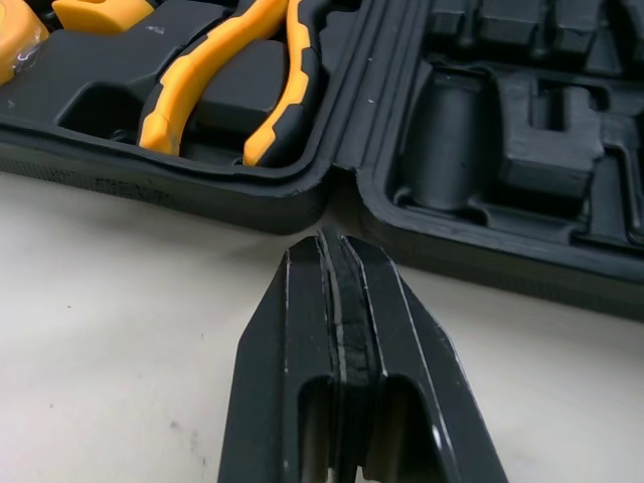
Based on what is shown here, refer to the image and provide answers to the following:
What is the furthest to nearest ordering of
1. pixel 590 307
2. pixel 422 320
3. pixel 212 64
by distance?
pixel 212 64 > pixel 590 307 > pixel 422 320

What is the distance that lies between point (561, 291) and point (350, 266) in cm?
6.4

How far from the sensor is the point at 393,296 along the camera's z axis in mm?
67

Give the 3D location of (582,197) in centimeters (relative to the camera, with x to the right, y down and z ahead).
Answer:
(7.2, -1.2, 10.9)

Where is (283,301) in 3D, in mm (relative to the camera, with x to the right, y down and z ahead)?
(-6, 10, 66)

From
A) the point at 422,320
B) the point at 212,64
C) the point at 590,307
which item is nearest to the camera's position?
the point at 422,320

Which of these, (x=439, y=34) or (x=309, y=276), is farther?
(x=439, y=34)

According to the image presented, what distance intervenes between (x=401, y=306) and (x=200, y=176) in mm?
70

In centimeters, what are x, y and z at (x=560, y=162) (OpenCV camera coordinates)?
(6.6, -2.2, 10.9)

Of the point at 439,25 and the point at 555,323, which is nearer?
the point at 555,323

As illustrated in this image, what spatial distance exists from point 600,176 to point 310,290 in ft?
0.31

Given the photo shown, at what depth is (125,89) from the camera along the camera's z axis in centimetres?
12.8

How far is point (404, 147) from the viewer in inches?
4.81

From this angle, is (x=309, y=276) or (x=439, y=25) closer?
(x=309, y=276)

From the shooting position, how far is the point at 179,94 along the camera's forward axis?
0.409ft

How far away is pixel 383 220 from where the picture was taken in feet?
0.34

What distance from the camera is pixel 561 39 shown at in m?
0.14

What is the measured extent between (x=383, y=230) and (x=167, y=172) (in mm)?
62

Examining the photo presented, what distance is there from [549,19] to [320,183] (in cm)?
11.8

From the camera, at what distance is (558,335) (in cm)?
10.2

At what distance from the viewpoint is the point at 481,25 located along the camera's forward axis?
148mm

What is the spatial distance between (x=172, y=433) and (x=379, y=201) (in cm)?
8.2

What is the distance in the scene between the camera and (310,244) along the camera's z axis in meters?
0.08
